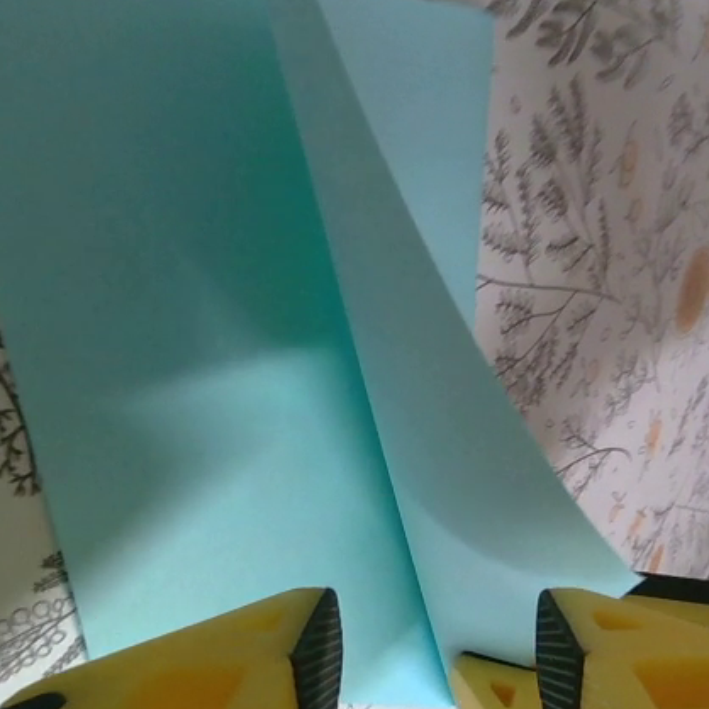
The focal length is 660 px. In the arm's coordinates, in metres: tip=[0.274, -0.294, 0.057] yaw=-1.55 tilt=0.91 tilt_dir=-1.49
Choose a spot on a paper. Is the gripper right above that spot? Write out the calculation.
Paper: pixel (214, 460)
Going straight down, the gripper lands at: (249, 513)
Gap right in the picture ~ -0.006 m
Gap up in the picture ~ 0.013 m
Picture right, in the arm's axes = (cos(yaw), sin(yaw)) = (cos(-1.55), sin(-1.55)) = (0.021, -1.000)
Picture up, in the arm's axes = (-sin(yaw), cos(yaw)) = (1.000, 0.021)
Move = gap right * picture right + gap up * picture up = -0.006 * (0.021, -1.000) + 0.013 * (1.000, 0.021) = (0.013, 0.006) m
New position = tip + move = (0.274, -0.294) + (0.013, 0.006) = (0.287, -0.288) m
Length of the move = sqrt(0.013**2 + 0.006**2) = 0.014 m
Lined up (within 0.02 m)? 0.014 < 0.02, so yes
